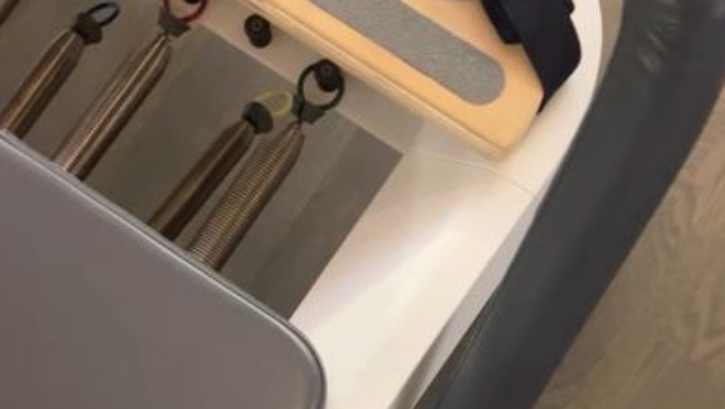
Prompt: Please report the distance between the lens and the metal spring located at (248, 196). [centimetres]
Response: That's 122.5 centimetres.

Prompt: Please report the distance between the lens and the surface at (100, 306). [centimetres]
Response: That's 98.6 centimetres.

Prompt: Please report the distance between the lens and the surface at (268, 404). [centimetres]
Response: That's 97.8 centimetres.

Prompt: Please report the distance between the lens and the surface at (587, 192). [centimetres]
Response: That's 93.5 centimetres.

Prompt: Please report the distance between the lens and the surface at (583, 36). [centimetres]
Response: That's 105.7 centimetres.

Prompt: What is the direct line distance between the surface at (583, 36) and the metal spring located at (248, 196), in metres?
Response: I get 0.285 metres.

